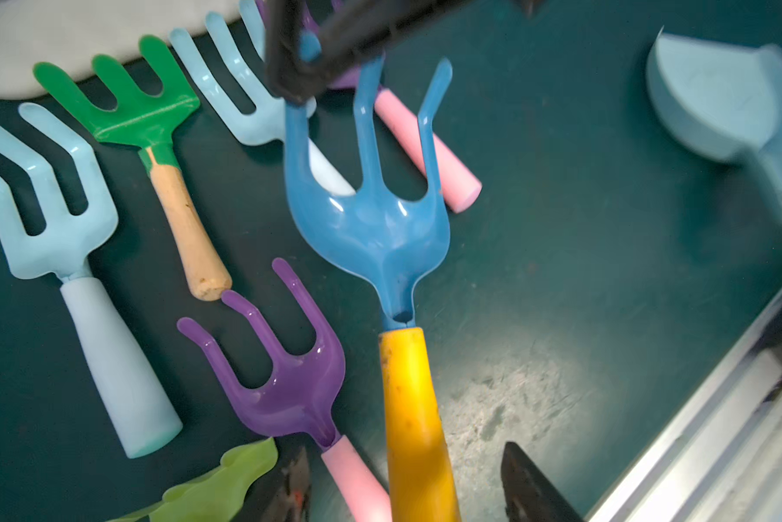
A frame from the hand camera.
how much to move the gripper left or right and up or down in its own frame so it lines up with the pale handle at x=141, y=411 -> Go 14.2cm to the left and 4.4cm down.
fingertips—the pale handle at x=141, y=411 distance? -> I'd put it at 15.6cm.
